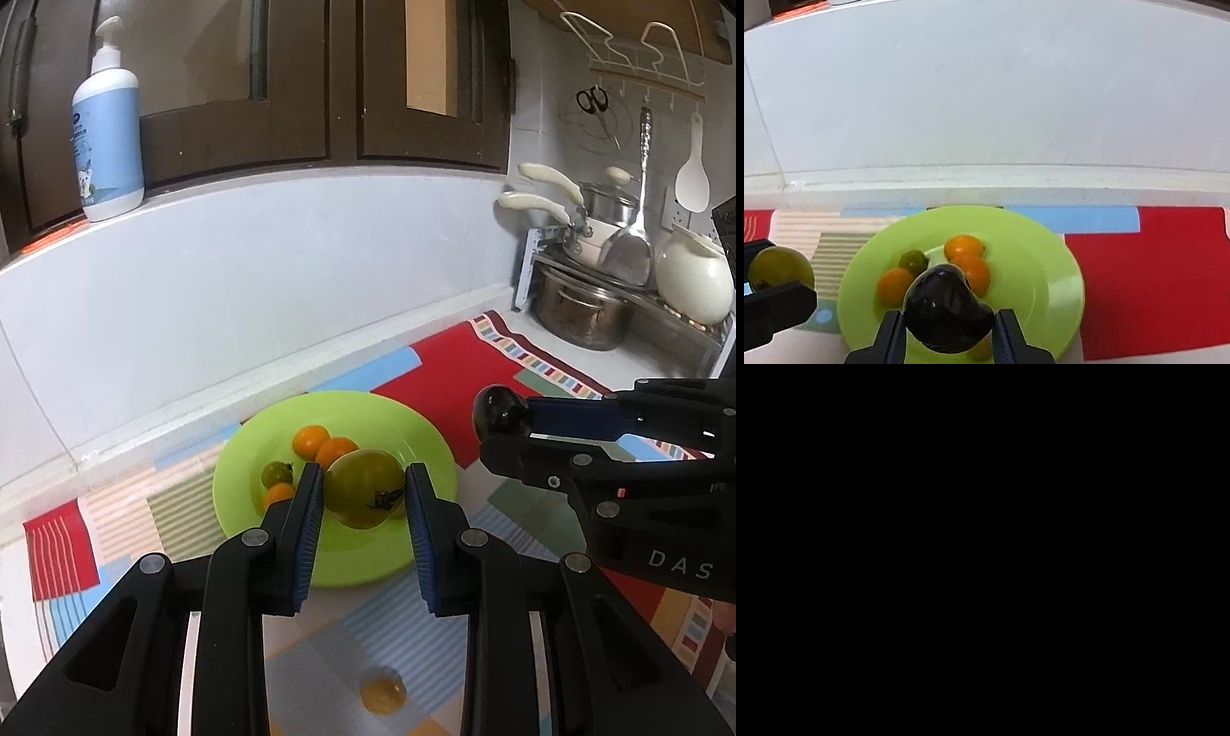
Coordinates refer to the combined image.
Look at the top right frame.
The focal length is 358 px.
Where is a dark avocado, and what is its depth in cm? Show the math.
Location: (950, 318)
Edge pixels: (916, 277), (972, 348)
Size in pixels = √((972 - 916)² + (348 - 277)²) = 90 px
Real size ≈ 3.1 cm
Distance = focal length × real size / size in pixels = 358 × 3.1 / 90 = 12.3 cm
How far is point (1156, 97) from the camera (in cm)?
30.2
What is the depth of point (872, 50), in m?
0.308
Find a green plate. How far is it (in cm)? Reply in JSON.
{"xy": [1025, 243], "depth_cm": 34.7}
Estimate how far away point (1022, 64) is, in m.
0.303
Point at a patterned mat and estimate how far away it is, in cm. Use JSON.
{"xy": [1164, 289], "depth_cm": 29.6}
